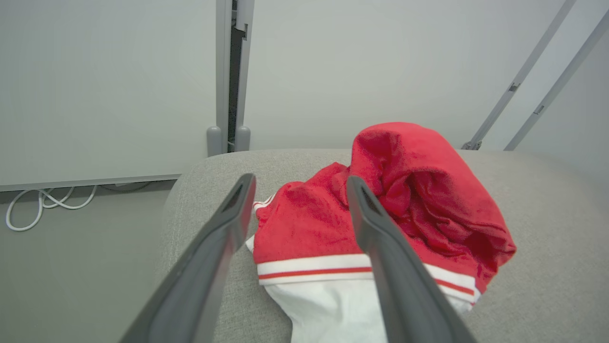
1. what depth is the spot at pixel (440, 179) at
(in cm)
Estimated at 18.1 cm.
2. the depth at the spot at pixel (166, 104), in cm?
Roughly 53.9 cm from the viewpoint.
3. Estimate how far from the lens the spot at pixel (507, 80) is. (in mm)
Somewhere near 792 mm.
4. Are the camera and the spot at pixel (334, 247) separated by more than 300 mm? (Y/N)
N
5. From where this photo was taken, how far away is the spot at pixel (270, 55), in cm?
About 54.3 cm from the camera.
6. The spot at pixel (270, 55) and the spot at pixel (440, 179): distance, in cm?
49.0 cm or so.
